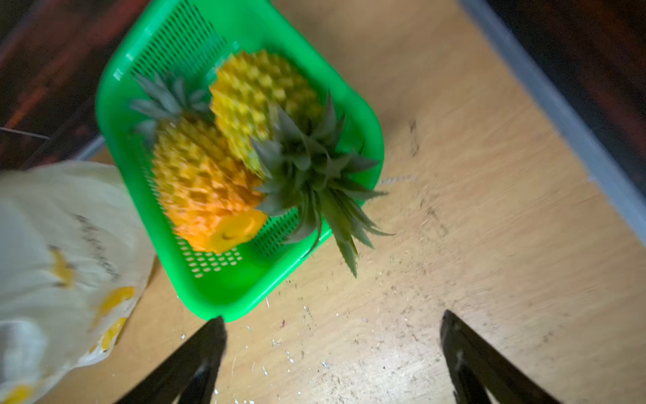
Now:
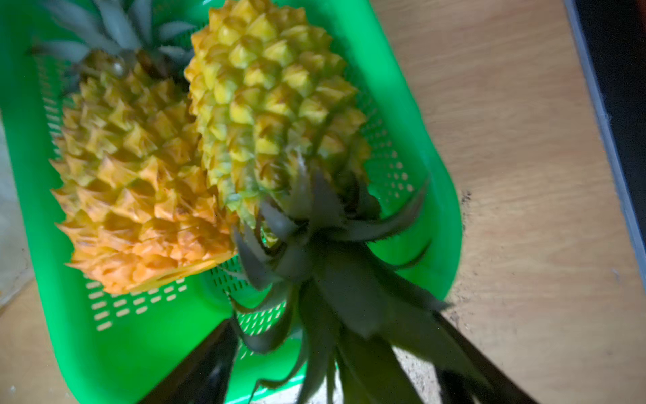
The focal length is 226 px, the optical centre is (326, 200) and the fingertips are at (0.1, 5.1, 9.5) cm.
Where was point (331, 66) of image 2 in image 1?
[287, 71]
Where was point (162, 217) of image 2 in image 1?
[217, 187]
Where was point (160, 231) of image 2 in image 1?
[218, 193]
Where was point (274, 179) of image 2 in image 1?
[266, 130]
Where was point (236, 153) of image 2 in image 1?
[245, 128]
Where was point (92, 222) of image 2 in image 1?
[182, 198]
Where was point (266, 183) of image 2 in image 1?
[263, 135]
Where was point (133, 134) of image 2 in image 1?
[192, 149]
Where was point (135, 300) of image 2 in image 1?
[212, 263]
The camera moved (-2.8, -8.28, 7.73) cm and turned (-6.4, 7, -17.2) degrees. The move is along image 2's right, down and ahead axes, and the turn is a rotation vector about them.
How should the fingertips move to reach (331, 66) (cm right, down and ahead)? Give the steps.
Match in image 1: (287, 71)
Lens distortion: small, but non-square pixels can throw off triangulation
Depth ≈ 11.0 cm
Right of the camera ≈ 0.2 cm
Down from the camera ≈ -6.1 cm
Offset = (right, down, depth) − fingertips = (0.2, -6.1, 11.0) − (0.1, 5.1, 9.5) = (0.1, -11.2, 1.5) cm
Would closing now pinch that exact spot? no
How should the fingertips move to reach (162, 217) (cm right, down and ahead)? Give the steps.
Match in image 1: (217, 187)
Lens distortion: small
With the camera's turn undone = (217, 187) rotated by (6.4, -7, 17.2) degrees = (192, 121)
Parallax in y = 121 − 217 = -96 px
Pixels from centre = 121 − 200 = -79 px
Depth = (focal length × move down − pixels from centre × move ahead) / parallax = (226 × (-8.28) − (-79) × 7.73) / (-96) = (-1871.28 − (-610.67)) / (-96) = -1260.61 / (-96) = 13.1 cm
Right of the camera = (x − centre x) × depth / focal length = (162 − 326) × 13.1 / 226 = -9.5 cm
Down from the camera = (y − centre y) × depth / focal length = (217 − 200) × 13.1 / 226 = 1.0 cm
Offset = (right, down, depth) − fingertips = (-9.5, 1.0, 13.1) − (0.1, 5.1, 9.5) = (-9.6, -4.1, 3.6) cm
Would closing now pinch that exact spot? no
